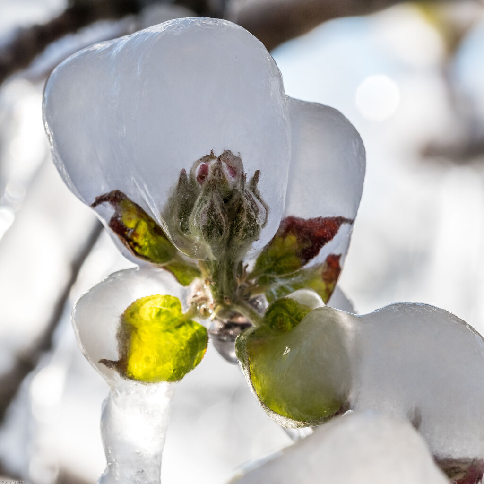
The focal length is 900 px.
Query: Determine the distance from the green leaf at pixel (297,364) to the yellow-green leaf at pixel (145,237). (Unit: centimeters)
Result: About 3.5 cm
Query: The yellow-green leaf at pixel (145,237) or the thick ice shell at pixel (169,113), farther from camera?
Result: The yellow-green leaf
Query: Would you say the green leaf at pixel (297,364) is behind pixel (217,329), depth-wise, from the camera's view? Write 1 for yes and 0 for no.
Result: 0
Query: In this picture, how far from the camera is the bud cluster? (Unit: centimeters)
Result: About 12.7 cm
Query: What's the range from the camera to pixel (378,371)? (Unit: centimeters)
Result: About 12.3 cm
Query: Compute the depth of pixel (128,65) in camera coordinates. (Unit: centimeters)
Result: About 13.1 cm
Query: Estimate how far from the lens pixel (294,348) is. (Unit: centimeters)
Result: About 12.7 cm
